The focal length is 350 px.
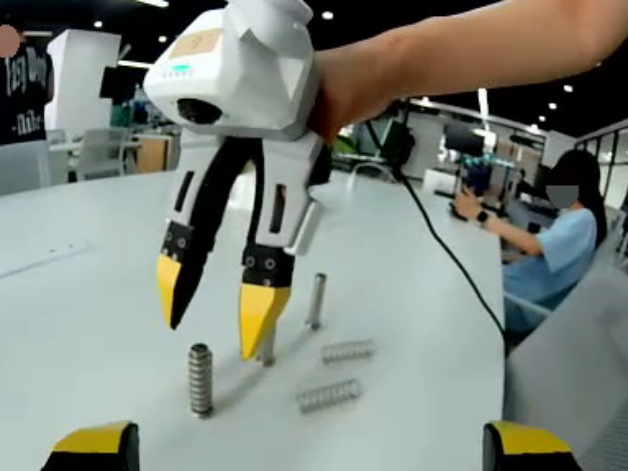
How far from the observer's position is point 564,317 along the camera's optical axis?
28.6cm

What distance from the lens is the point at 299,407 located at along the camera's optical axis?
239 millimetres

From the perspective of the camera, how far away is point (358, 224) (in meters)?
0.844

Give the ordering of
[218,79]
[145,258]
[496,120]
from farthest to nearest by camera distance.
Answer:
[496,120], [145,258], [218,79]

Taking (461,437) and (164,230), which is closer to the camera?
(461,437)

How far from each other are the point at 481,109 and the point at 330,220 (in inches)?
232.71

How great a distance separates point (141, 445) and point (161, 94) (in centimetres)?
20.6

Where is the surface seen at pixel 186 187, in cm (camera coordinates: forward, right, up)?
(19.9, -7.6, 3.0)

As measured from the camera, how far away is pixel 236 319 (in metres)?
0.349

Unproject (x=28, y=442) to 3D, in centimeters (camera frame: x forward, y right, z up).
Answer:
(14.1, -19.2, -13.0)

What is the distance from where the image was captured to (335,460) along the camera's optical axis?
0.195 m

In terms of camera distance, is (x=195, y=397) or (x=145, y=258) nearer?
(x=195, y=397)

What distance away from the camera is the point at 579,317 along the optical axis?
0.868 feet

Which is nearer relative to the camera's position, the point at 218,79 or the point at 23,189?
the point at 218,79

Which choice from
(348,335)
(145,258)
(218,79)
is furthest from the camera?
(145,258)

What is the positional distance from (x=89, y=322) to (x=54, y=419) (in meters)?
0.133

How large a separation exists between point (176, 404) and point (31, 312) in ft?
0.706

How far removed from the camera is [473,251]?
0.787 meters

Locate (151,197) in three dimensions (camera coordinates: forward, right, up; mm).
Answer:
(812, -408, 105)

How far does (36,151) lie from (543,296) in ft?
5.714

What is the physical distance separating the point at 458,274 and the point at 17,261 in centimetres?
74.0

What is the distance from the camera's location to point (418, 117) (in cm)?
546.7

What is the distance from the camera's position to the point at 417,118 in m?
5.474
